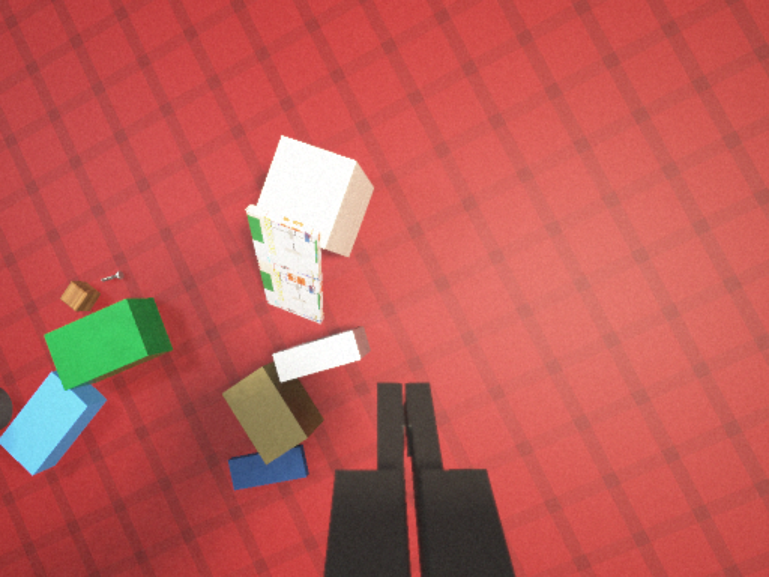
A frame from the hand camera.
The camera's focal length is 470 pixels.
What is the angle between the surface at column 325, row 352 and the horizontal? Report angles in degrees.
0 deg
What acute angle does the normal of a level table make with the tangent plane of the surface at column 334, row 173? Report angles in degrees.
90 deg
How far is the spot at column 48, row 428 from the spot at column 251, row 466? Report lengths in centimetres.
17.8 centimeters
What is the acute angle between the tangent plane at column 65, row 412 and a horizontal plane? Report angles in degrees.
0 deg
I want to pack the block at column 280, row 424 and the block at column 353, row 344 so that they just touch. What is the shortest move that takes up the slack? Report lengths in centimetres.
0.5 centimeters
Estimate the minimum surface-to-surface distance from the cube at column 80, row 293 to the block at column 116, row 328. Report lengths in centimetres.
1.2 centimeters
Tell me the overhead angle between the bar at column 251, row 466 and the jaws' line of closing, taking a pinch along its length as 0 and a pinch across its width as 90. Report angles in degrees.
13 deg
